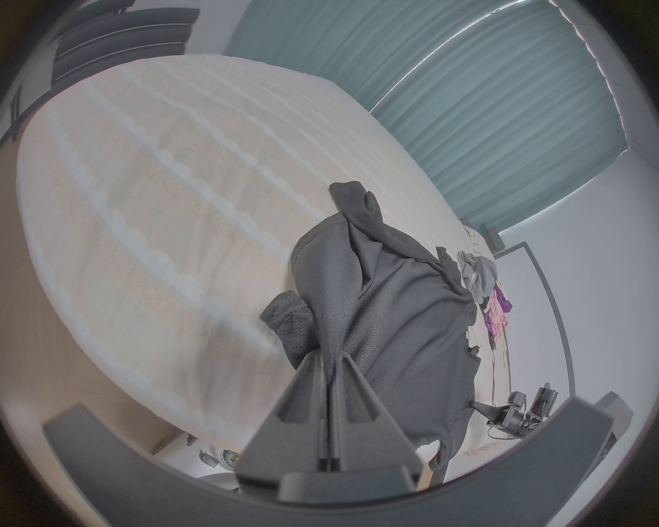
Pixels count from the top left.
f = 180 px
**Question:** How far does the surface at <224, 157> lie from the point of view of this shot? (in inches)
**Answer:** approx. 6.5 inches

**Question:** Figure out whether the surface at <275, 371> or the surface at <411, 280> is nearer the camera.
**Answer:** the surface at <275, 371>

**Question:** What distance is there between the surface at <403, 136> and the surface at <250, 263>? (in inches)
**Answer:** approx. 65.0 inches

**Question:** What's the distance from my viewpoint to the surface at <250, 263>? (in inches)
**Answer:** approx. 5.6 inches

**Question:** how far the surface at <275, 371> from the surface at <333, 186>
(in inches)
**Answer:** approx. 9.6 inches

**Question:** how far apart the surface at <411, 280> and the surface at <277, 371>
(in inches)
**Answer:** approx. 9.1 inches

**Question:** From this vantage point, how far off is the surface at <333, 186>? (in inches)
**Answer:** approx. 10.0 inches

